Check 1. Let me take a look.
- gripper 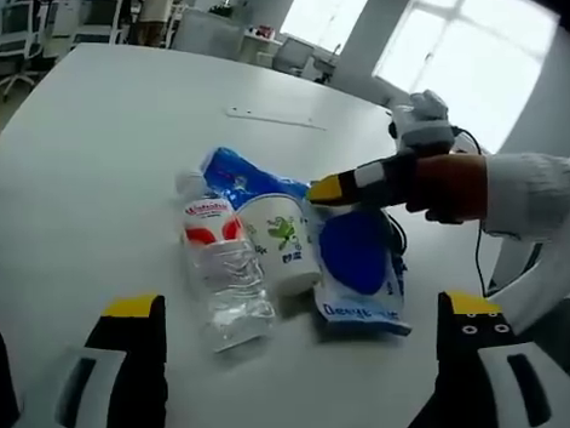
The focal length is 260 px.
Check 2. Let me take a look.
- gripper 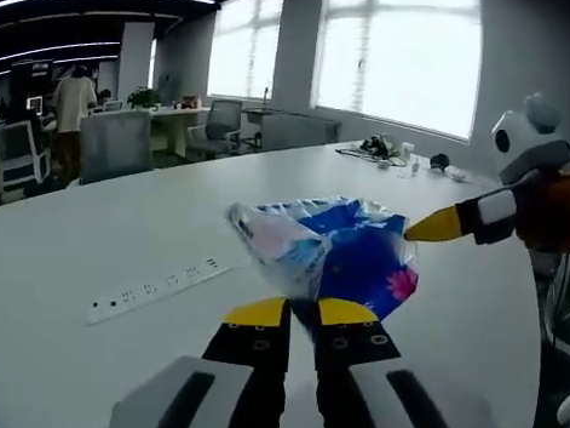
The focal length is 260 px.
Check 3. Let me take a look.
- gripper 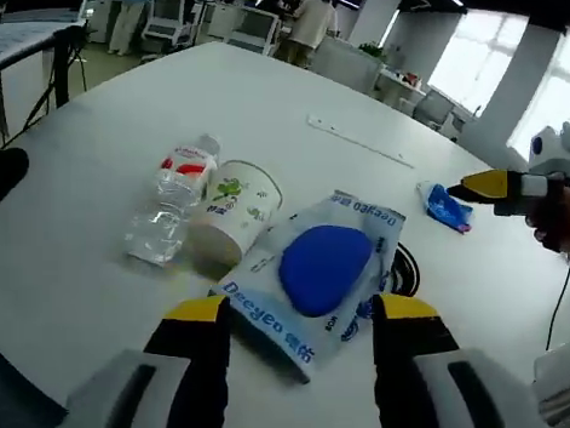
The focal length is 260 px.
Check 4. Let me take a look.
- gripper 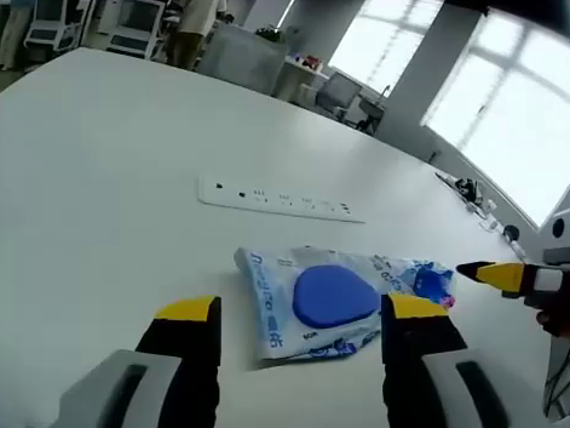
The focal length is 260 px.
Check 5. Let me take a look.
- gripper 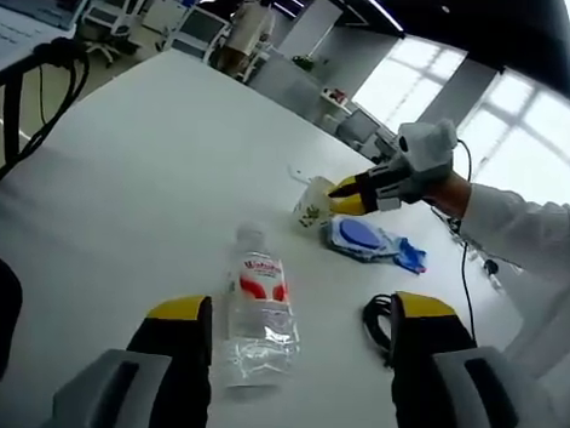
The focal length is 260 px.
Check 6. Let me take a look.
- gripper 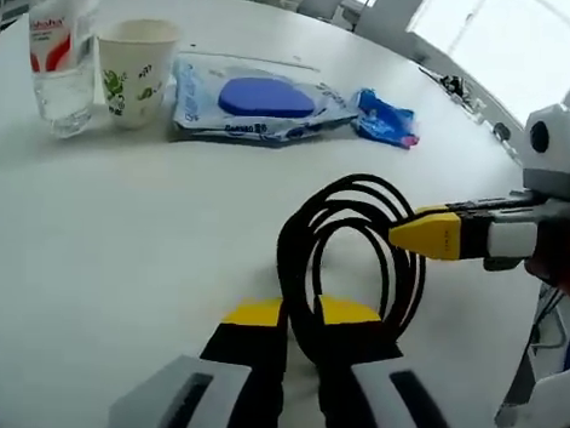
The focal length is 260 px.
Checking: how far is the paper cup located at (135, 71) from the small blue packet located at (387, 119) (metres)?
0.35 meters
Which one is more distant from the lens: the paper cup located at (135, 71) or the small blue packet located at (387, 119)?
the small blue packet
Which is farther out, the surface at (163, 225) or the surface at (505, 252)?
the surface at (163, 225)
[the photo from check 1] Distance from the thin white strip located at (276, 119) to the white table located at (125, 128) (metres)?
0.35 meters
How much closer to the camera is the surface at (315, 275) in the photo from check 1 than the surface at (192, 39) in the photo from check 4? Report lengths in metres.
1.71 meters
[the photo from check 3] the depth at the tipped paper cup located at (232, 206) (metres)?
0.21 meters
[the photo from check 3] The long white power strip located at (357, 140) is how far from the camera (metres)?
0.56 meters
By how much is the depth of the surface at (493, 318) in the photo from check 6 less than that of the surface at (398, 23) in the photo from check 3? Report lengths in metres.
4.49 meters
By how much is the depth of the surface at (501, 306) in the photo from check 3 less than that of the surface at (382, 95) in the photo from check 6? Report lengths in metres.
0.16 meters
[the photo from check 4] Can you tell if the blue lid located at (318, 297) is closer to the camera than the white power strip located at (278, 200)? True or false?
true
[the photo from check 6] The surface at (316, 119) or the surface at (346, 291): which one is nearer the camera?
the surface at (346, 291)
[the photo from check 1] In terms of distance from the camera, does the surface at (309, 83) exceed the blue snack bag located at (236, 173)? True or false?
true
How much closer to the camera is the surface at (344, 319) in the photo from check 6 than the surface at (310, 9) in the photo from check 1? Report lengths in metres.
3.09 meters
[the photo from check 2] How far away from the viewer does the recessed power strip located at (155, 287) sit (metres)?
0.37 meters
